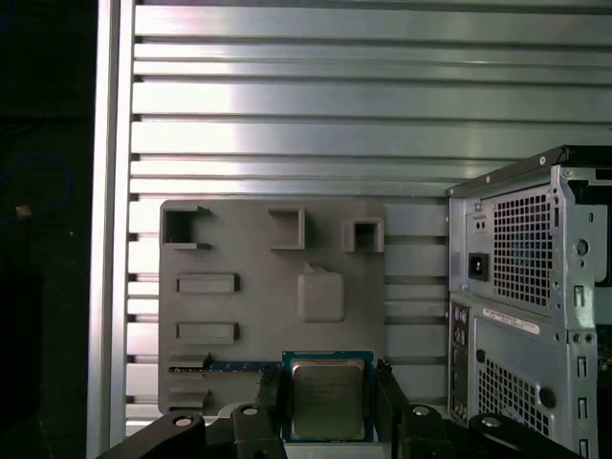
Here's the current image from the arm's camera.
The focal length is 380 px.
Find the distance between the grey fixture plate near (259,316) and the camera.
365 mm.

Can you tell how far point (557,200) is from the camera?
215 mm.

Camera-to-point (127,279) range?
373 mm.

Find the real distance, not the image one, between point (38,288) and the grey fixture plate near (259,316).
1167 mm.

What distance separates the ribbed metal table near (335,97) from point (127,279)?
276 mm.

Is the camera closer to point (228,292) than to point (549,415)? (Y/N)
N.

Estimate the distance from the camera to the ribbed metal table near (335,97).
379 mm.

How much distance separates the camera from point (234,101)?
378 mm.

